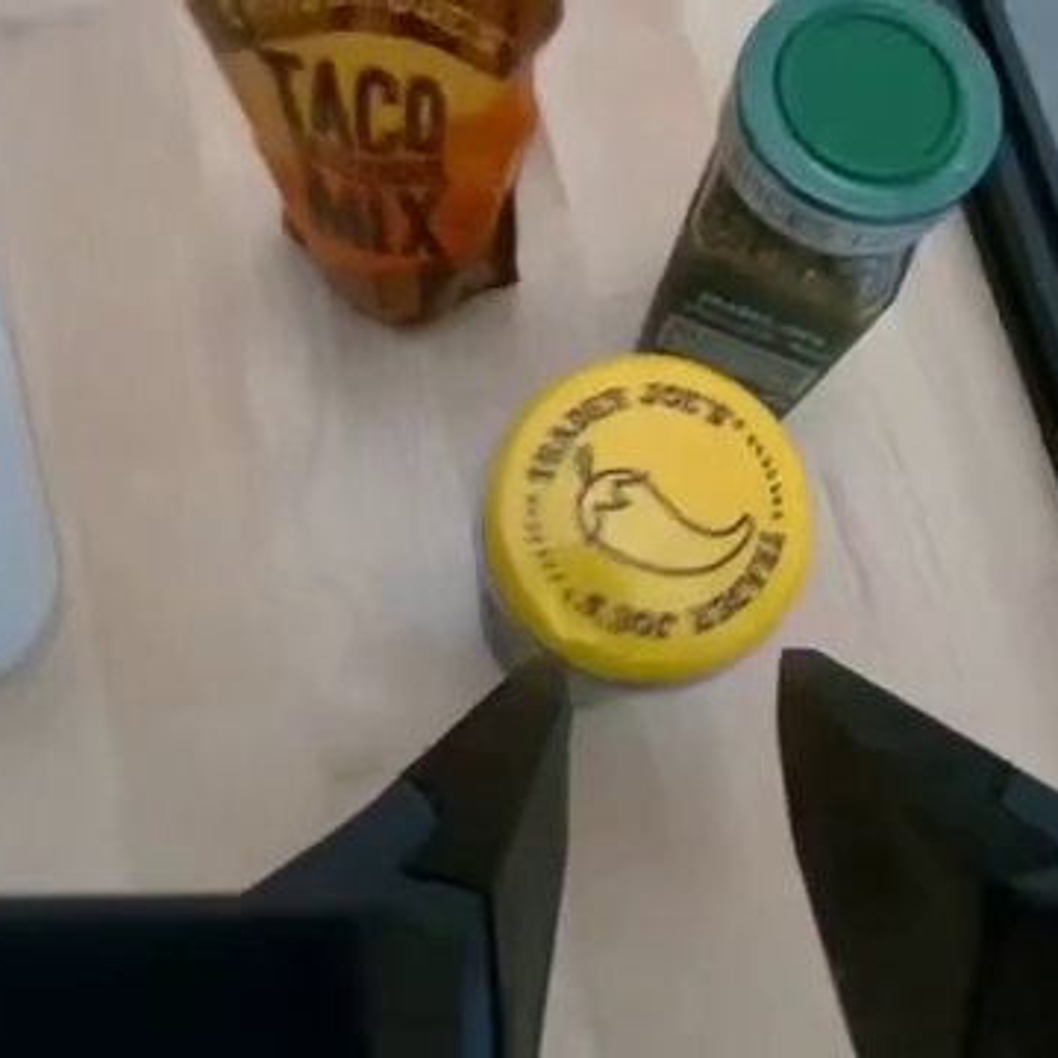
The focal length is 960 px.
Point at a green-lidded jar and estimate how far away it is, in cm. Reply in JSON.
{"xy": [836, 174], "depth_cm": 15.2}
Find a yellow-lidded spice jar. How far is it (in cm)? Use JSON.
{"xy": [645, 559], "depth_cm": 13.1}
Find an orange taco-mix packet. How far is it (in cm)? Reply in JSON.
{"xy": [368, 151], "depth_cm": 18.4}
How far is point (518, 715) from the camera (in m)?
0.089
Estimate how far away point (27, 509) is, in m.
0.219
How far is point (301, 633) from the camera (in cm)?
23.2
